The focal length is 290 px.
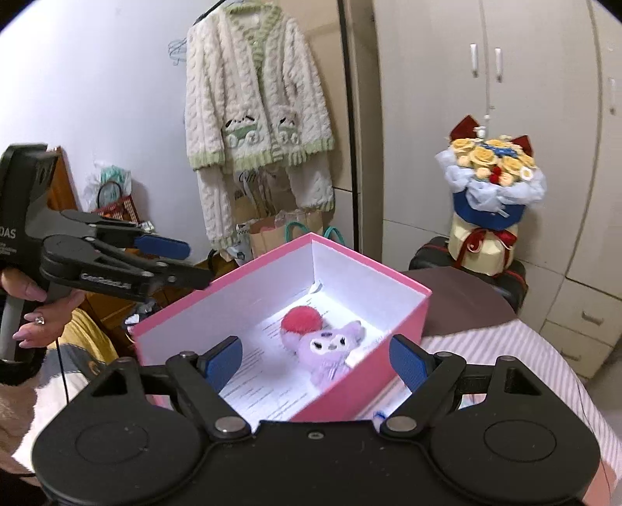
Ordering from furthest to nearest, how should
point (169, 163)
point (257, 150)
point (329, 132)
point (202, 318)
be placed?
1. point (169, 163)
2. point (329, 132)
3. point (257, 150)
4. point (202, 318)

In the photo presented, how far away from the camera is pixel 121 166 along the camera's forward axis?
1.124 m

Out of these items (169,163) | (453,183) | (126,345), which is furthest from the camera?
(169,163)

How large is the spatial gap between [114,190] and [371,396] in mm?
1358

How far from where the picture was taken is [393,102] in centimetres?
78.8

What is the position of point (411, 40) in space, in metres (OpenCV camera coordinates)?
(0.289, -0.706, 0.623)

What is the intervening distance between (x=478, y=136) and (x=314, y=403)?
26.73 inches

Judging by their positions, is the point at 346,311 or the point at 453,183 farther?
the point at 453,183

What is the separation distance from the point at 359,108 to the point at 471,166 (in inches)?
24.80

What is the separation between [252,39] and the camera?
0.744 meters

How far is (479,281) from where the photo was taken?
49.7 cm

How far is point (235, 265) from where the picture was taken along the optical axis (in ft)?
5.570

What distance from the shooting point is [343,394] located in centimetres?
24.2

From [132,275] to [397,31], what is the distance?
3.145 ft

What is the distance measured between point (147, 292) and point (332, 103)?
112.5 centimetres

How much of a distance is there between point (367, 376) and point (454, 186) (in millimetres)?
482

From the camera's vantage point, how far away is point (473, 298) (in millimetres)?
446

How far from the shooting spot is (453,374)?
0.251 ft

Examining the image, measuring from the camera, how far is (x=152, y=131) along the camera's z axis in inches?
45.82

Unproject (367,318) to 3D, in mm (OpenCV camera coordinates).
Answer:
(75, 63, 408)

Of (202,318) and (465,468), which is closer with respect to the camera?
(465,468)

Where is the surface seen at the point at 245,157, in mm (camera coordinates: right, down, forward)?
(-237, -402, 917)

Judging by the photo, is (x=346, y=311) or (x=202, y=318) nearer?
(x=202, y=318)
